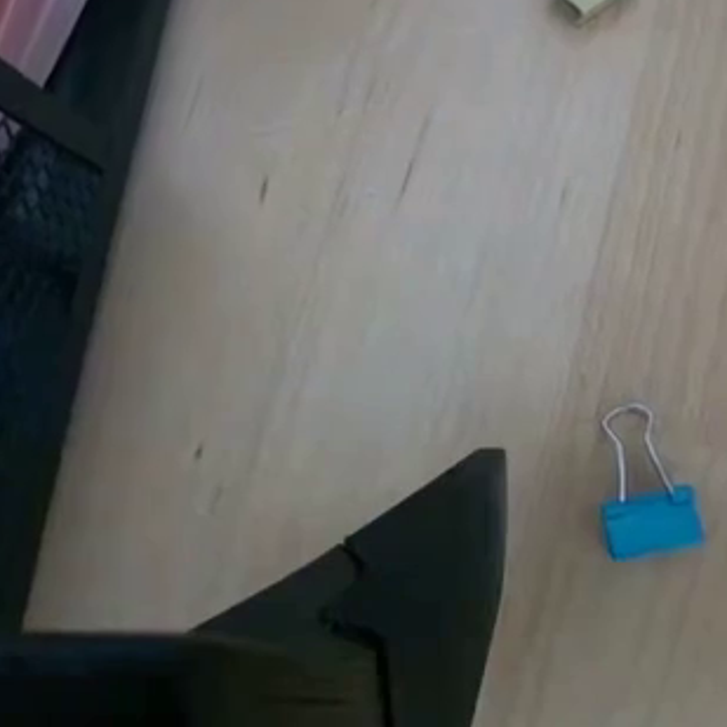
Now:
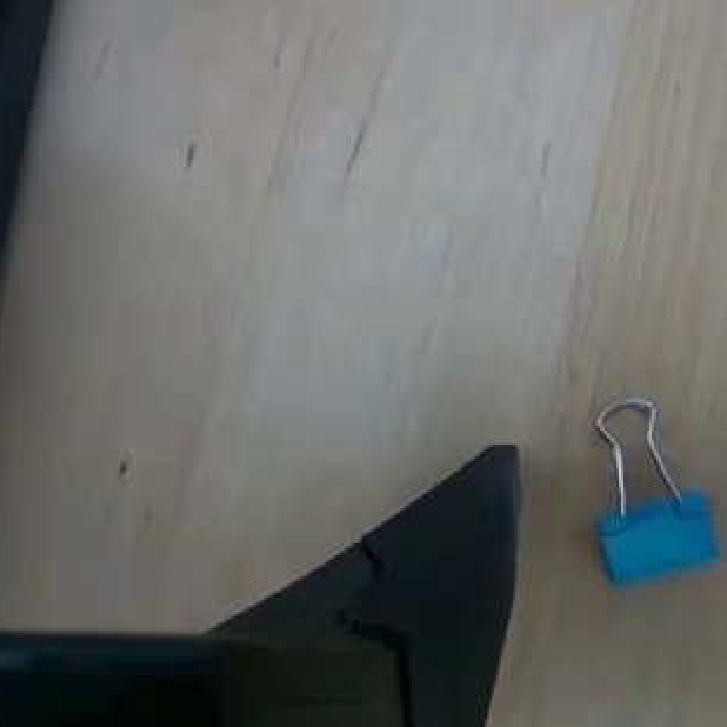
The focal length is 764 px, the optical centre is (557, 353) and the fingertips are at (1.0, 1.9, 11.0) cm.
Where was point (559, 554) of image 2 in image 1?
[568, 533]
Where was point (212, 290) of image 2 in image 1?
[279, 303]
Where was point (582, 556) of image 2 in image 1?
[588, 535]
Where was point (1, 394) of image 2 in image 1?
[105, 393]
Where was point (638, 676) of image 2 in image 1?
[634, 642]
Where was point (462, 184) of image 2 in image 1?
[492, 216]
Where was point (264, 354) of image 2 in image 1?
[321, 357]
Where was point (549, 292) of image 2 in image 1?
[564, 311]
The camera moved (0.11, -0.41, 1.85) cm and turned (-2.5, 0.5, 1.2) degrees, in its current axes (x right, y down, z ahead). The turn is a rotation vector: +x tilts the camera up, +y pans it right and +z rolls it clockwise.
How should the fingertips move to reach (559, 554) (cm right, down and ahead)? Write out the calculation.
In image 1: (568, 533)
Lens distortion: small
Corrected for the turn = (568, 533) rotated by (2.5, -0.5, -1.2) degrees = (565, 498)
Disparity in y = 498 - 554 = -56 px
Pixels from centre = 498 - 353 = 145 px
Depth = (focal length * move down - pixels from centre * move ahead) / disparity = (764 * (-0.41) - 145 * 1.85) / (-56) = (-313.24 - 268.25) / (-56) = -581.49 / (-56) = 10.4 cm
Right of the camera = (x - centre x) * depth / focal length = (559 - 557) * 10.4 / 764 = 0.0 cm
Down from the camera = (y - centre y) * depth / focal length = (554 - 353) * 10.4 / 764 = 2.7 cm
From the fingertips = (right, down, depth) - fingertips = (0.0, 2.7, 10.4) - (1.0, 1.9, 11.0) = (-1.0, 0.8, -0.6) cm
Would closing now pinch that exact spot? yes
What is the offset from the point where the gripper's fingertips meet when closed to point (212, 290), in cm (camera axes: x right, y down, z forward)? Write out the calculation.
In image 1: (279, 303)
Lens distortion: small
Corrected for the turn = (279, 303) rotated by (2.5, -0.5, -1.2) degrees = (269, 275)
Disparity in x = 269 - 212 = 57 px
Pixels from centre = 269 - 557 = -288 px
Depth = (focal length * move right - pixels from centre * move ahead) / disparity = (764 * 0.11 - (-288) * 1.85) / 57 = (84.04 - (-532.8)) / 57 = 616.84 / 57 = 10.8 cm
Right of the camera = (x - centre x) * depth / focal length = (212 - 557) * 10.8 / 764 = -4.9 cm
Down from the camera = (y - centre y) * depth / focal length = (290 - 353) * 10.8 / 764 = -0.9 cm
From the fingertips = (right, down, depth) - fingertips = (-4.9, -0.9, 10.8) - (1.0, 1.9, 11.0) = (-5.9, -2.8, -0.2) cm
Would closing now pinch that exact spot? no
